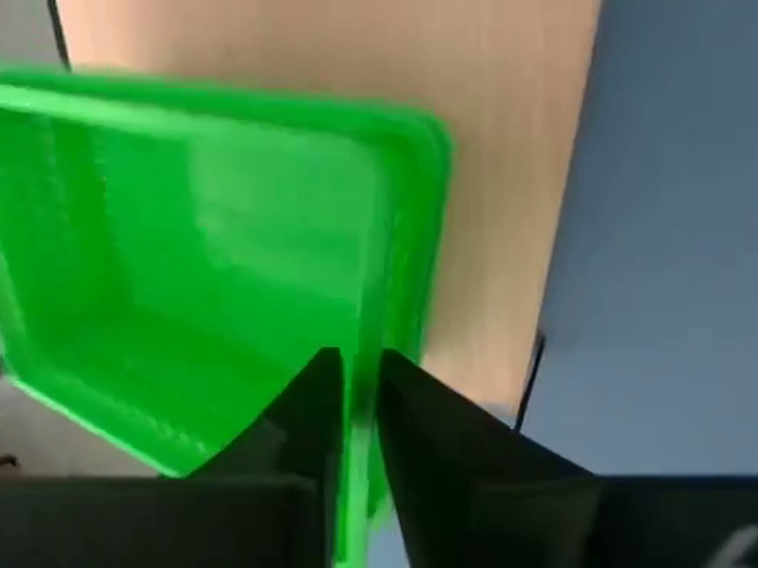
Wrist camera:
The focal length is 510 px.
What is the Euclidean distance from the gripper fingertips to the green basket at [166, 269]? Reply in plain English.

Estimated at 118 millimeters.

